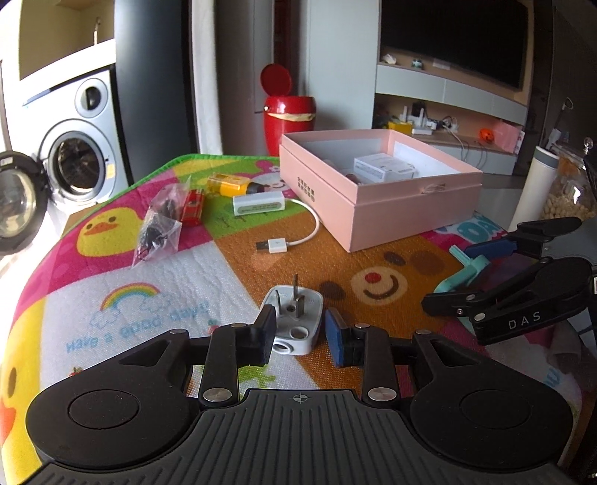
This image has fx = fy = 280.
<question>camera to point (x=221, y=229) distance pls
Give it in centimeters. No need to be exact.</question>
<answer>29</answer>
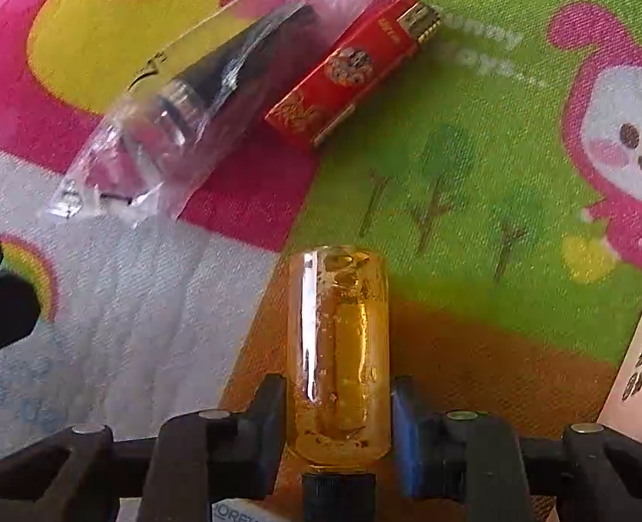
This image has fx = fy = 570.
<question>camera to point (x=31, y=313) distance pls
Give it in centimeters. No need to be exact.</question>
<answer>13</answer>
